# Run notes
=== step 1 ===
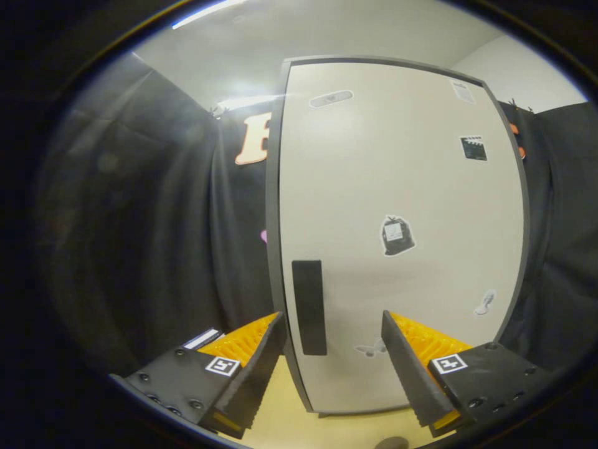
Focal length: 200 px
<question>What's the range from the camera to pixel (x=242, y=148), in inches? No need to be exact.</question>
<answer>33</answer>
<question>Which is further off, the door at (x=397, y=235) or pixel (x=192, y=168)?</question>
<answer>pixel (x=192, y=168)</answer>
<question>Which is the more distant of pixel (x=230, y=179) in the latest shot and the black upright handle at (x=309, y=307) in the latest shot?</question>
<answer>pixel (x=230, y=179) in the latest shot</answer>
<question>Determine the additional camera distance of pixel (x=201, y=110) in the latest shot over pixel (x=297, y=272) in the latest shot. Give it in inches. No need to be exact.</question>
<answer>23</answer>
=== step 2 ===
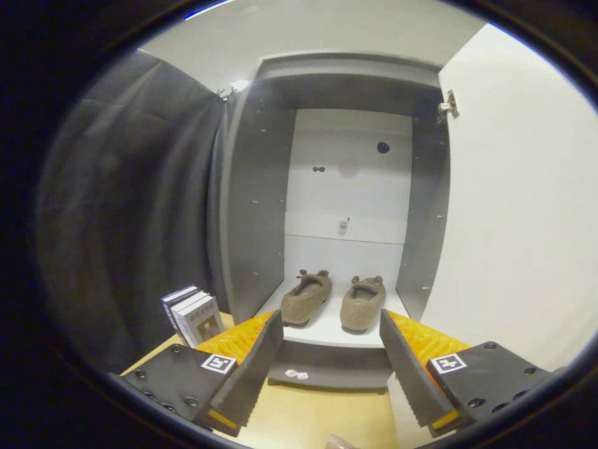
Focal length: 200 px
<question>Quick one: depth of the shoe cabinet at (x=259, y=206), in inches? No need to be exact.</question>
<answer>16</answer>
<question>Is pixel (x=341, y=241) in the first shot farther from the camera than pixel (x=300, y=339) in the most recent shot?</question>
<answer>no</answer>
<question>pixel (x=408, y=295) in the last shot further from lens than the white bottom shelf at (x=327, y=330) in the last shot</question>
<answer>yes</answer>
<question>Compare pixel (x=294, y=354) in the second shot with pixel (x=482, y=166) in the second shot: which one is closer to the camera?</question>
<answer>pixel (x=482, y=166) in the second shot</answer>
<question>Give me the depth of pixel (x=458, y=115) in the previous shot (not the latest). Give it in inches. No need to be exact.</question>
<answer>7</answer>
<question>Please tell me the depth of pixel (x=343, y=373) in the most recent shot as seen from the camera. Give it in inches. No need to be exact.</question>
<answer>15</answer>
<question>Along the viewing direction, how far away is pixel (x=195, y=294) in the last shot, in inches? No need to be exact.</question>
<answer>23</answer>
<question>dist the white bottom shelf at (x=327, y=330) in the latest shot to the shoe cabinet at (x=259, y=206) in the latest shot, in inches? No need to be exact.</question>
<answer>12</answer>
